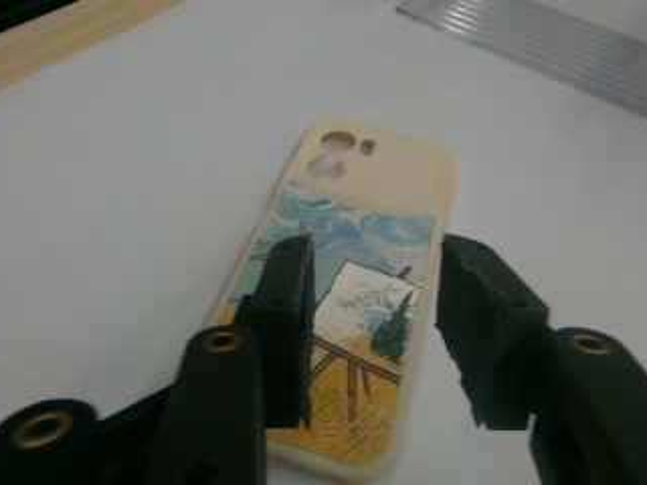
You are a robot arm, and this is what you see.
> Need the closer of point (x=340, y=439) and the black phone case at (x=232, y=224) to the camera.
Black phone case not visible.
